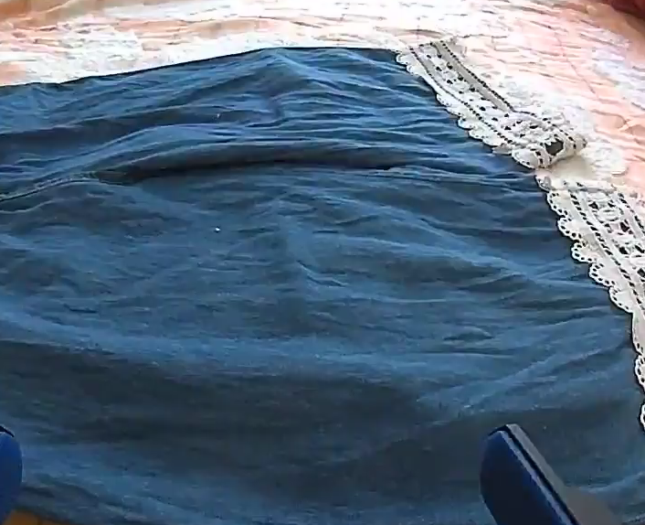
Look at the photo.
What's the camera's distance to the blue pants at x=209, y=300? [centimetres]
About 22.7 centimetres.
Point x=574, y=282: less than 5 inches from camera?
No.
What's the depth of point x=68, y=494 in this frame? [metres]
About 0.158 metres.
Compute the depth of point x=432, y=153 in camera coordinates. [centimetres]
About 32.9 centimetres.
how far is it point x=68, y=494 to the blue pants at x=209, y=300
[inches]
About 3.8 inches.
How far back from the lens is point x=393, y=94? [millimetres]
About 411 millimetres.
